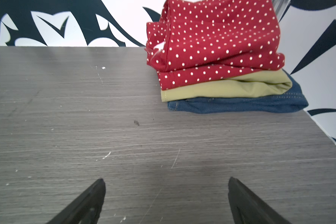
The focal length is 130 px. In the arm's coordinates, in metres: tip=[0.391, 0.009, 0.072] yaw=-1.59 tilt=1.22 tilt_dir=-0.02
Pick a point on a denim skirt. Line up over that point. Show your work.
Denim skirt: at (240, 105)
Spot straight below the gripper: (167, 202)
Error right in the picture ≈ 0.122 m
Error up in the picture ≈ 0.121 m
Picture right, in the arm's axes = (cos(yaw), sin(yaw)) = (cos(-1.59), sin(-1.59)) = (-0.019, -1.000)
Picture up, in the arm's axes = (-sin(yaw), cos(yaw)) = (1.000, -0.019)
Move = error right × picture right + error up × picture up = 0.122 × (-0.019, -1.000) + 0.121 × (1.000, -0.019) = (0.119, -0.124) m
New position = tip + move = (0.391, 0.009) + (0.119, -0.124) = (0.510, -0.115) m
Distance to move = √(0.119² + (-0.124)²) = 0.172 m
Lined up before moving (within 0.02 m)? 0.172 ≥ 0.02, so no
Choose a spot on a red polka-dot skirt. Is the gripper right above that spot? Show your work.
Red polka-dot skirt: at (215, 42)
Spot straight below the gripper: (167, 202)
Error right in the picture ≈ 0.067 m
Error up in the picture ≈ 0.156 m
Picture right, in the arm's axes = (cos(yaw), sin(yaw)) = (cos(-1.59), sin(-1.59)) = (-0.019, -1.000)
Picture up, in the arm's axes = (-sin(yaw), cos(yaw)) = (1.000, -0.019)
Move = error right × picture right + error up × picture up = 0.067 × (-0.019, -1.000) + 0.156 × (1.000, -0.019) = (0.155, -0.070) m
New position = tip + move = (0.391, 0.009) + (0.155, -0.070) = (0.546, -0.061) m
Distance to move = √(0.155² + (-0.070)²) = 0.170 m
Lined up (within 0.02 m)? 0.170 ≥ 0.02, so no
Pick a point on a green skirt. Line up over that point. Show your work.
Green skirt: at (226, 88)
Spot straight below the gripper: (167, 202)
Error right in the picture ≈ 0.088 m
Error up in the picture ≈ 0.123 m
Picture right, in the arm's axes = (cos(yaw), sin(yaw)) = (cos(-1.59), sin(-1.59)) = (-0.019, -1.000)
Picture up, in the arm's axes = (-sin(yaw), cos(yaw)) = (1.000, -0.019)
Move = error right × picture right + error up × picture up = 0.088 × (-0.019, -1.000) + 0.123 × (1.000, -0.019) = (0.121, -0.090) m
New position = tip + move = (0.391, 0.009) + (0.121, -0.090) = (0.512, -0.081) m
Distance to move = √(0.121² + (-0.090)²) = 0.151 m
Lined up before moving (within 0.02 m)? 0.151 ≥ 0.02, so no
